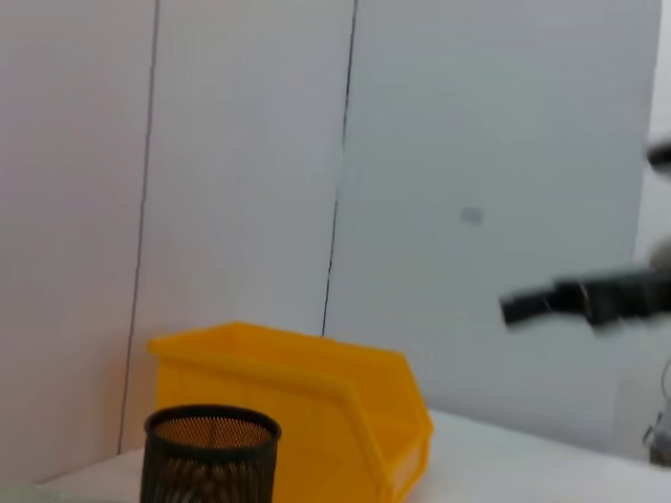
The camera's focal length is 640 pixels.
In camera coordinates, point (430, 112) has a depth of 89.5 cm.
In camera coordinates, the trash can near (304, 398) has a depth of 48.1 cm.
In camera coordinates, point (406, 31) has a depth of 90.8 cm.
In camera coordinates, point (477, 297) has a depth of 86.8 cm.
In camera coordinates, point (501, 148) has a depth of 85.6 cm.
